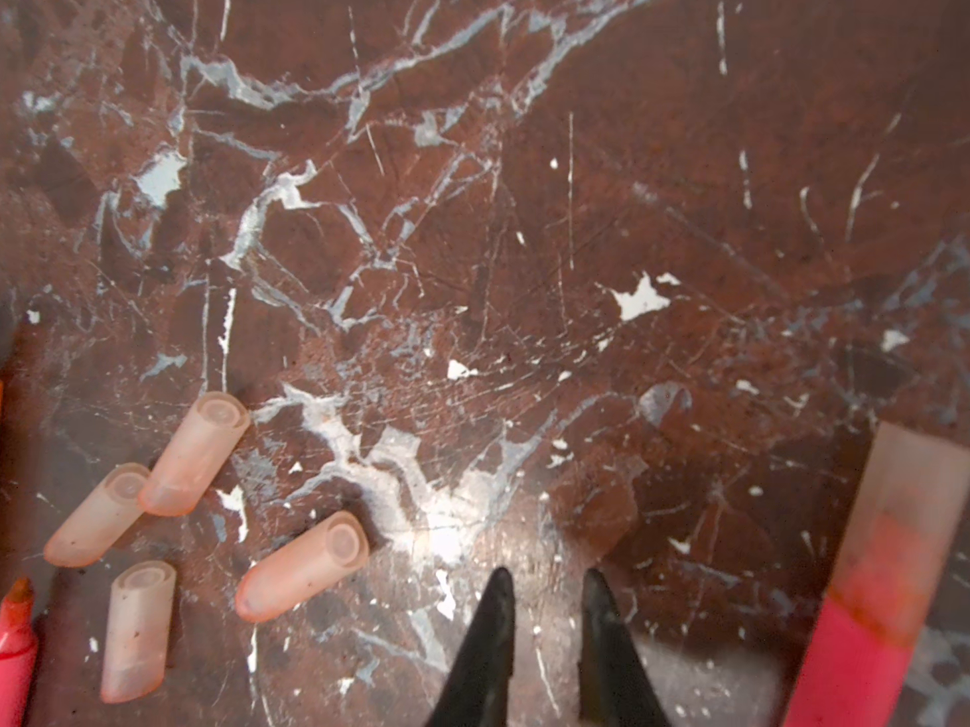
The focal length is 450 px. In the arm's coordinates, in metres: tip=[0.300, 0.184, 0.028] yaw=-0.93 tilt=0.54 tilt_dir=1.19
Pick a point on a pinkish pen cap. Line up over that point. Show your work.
Pinkish pen cap: pixel (325, 554)
Where the gripper would land: (558, 544)
Error right in the image ≈ -0.061 m
Error up in the image ≈ -0.005 m
Image right, in the arm's axes = (cos(yaw), sin(yaw)) = (cos(-0.93), sin(-0.93)) = (0.598, -0.802)
Image up, in the arm's axes = (-sin(yaw), cos(yaw)) = (0.802, 0.598)
Move = error right × image right + error up × image up = -0.061 × (0.598, -0.802) + (-0.005) × (0.802, 0.598) = (-0.040, 0.046) m
Goal = tip + move = (0.300, 0.184) + (-0.040, 0.046) = (0.260, 0.230) m
Distance to move = √((-0.040)² + 0.046²) = 0.061 m
Lined up before the move (within 0.02 m)? 0.061 ≥ 0.02, so no
